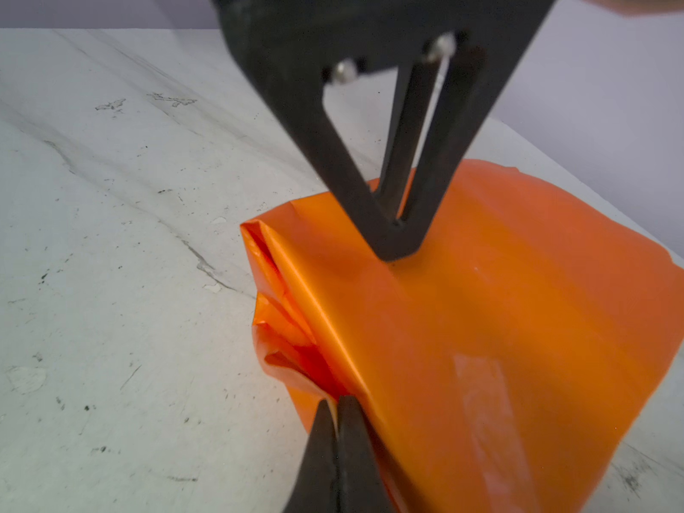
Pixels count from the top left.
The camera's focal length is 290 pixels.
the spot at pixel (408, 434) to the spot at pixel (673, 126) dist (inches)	17.1
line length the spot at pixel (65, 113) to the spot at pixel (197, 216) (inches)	6.7
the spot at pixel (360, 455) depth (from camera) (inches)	2.8
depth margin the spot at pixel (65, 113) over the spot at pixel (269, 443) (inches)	4.0
